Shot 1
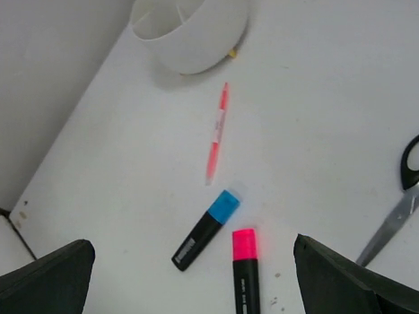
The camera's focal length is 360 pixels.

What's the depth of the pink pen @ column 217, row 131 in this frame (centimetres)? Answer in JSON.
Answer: {"answer_cm": 46}
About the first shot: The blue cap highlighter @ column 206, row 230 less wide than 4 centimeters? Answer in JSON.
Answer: {"answer": true}
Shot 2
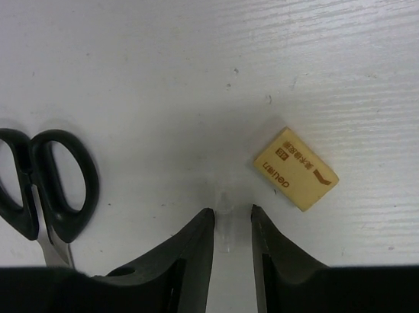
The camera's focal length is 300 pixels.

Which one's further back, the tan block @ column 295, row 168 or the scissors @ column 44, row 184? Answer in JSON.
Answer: {"answer": "scissors"}
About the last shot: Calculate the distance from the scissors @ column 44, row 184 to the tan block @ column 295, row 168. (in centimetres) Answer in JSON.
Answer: {"answer_cm": 13}
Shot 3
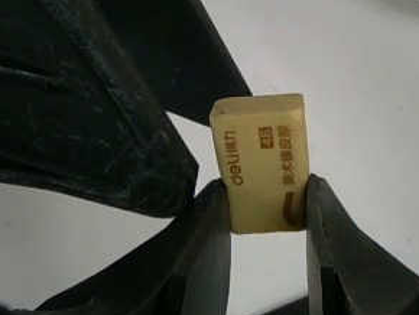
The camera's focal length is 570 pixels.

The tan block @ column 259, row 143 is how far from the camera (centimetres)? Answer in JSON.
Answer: {"answer_cm": 13}
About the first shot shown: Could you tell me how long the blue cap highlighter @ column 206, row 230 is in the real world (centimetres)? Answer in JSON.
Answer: {"answer_cm": 11}
